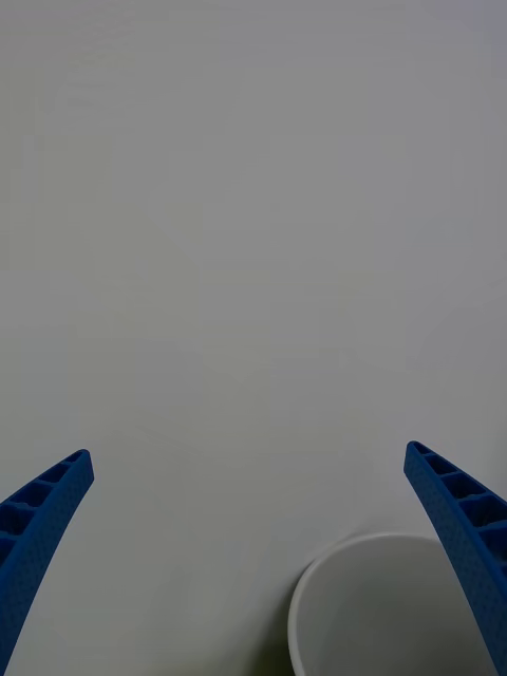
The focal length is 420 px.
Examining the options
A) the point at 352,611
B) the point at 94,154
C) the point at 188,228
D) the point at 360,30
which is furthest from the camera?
the point at 352,611

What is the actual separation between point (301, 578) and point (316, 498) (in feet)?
0.212

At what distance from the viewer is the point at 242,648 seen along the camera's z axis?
31.5 centimetres

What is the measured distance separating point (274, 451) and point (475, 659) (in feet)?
0.914

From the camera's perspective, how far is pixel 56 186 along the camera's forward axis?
20.2 cm

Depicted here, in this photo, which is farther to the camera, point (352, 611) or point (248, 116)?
point (352, 611)

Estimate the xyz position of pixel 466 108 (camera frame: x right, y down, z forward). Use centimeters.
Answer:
(21.3, -23.1, 40.9)

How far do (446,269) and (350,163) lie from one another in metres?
0.165

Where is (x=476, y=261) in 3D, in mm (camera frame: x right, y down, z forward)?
(244, -86, 448)

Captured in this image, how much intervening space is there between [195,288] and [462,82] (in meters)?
0.358

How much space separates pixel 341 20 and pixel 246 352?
0.862ft

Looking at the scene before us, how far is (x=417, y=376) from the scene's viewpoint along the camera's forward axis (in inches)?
16.35

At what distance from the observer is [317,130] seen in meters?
0.305

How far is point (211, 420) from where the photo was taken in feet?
0.880

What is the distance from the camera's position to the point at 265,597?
0.324 meters

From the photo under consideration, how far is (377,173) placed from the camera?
34.7 centimetres

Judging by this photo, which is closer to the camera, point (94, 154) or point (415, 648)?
point (94, 154)

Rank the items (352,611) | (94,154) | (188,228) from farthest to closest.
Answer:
(352,611)
(188,228)
(94,154)

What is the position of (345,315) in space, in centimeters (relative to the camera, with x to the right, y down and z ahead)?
(7.7, -2.1, 34.2)

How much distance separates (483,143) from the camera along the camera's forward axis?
433 mm

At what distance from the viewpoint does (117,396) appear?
227 mm

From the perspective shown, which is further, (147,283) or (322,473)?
(322,473)

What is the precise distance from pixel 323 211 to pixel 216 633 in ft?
1.044
